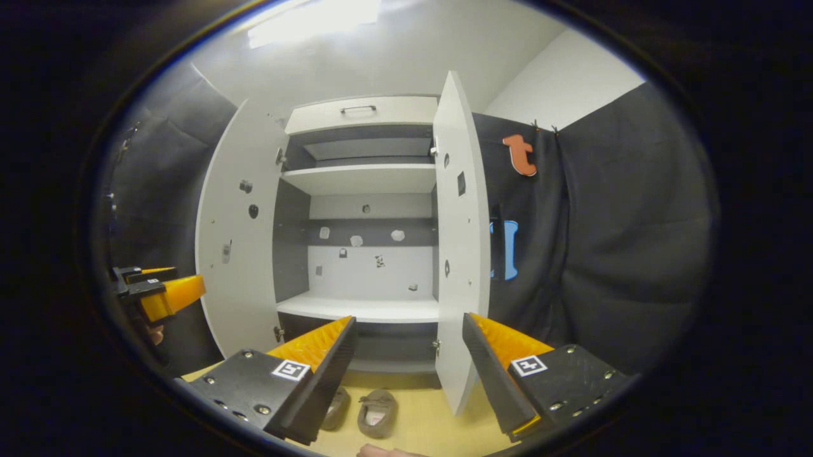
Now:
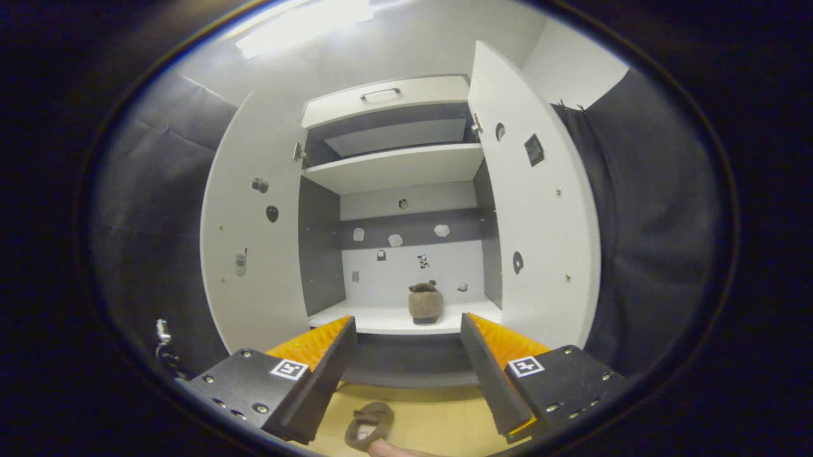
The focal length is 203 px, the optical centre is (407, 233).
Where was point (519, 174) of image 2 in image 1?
[452, 200]
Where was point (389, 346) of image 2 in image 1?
hidden
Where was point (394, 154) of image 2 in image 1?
[361, 168]
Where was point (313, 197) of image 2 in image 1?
[288, 197]
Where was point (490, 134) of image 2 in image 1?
[441, 160]
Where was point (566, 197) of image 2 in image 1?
[472, 225]
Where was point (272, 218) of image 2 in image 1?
[253, 215]
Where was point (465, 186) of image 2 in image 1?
[423, 197]
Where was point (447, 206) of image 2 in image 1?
[405, 214]
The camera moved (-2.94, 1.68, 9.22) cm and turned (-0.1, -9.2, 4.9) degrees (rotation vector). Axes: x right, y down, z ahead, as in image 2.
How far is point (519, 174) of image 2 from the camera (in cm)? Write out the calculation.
In image 1: (452, 200)
Lens distortion: too large to triangulate
Depth ≈ 25.5 cm
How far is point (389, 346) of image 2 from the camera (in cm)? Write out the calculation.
In image 1: hidden, so can't triangulate
Depth ≈ 62.5 cm
